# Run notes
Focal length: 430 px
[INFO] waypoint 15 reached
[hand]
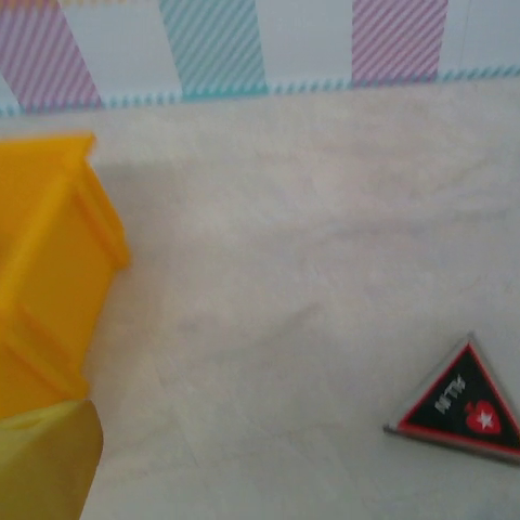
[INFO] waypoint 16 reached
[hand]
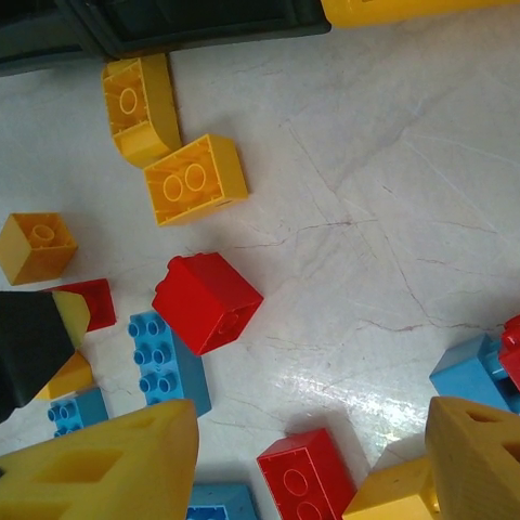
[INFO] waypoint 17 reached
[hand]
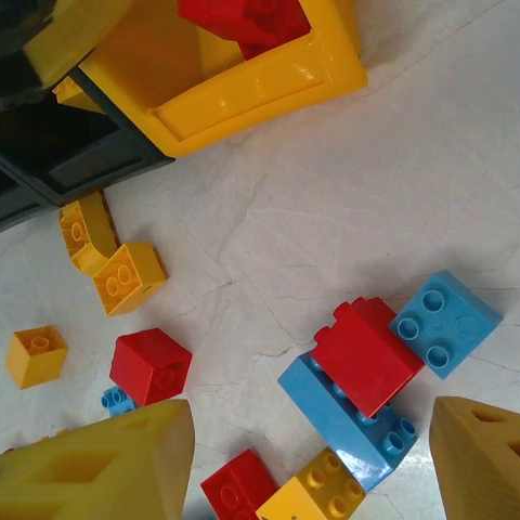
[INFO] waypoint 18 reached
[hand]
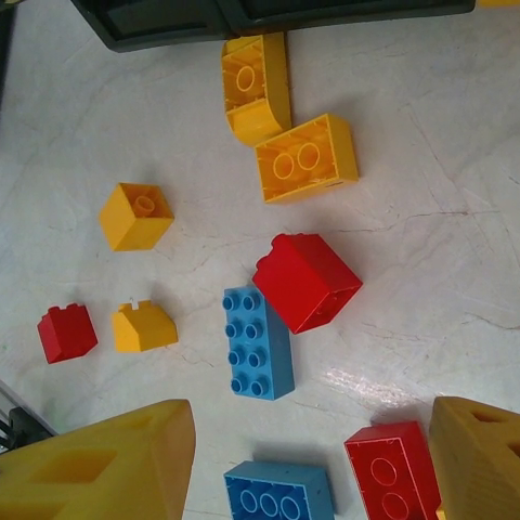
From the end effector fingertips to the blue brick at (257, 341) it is 15.0 cm.
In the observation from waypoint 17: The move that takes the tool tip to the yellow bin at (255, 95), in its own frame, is 2.5 cm left, 5.5 cm up and 14.1 cm forward.
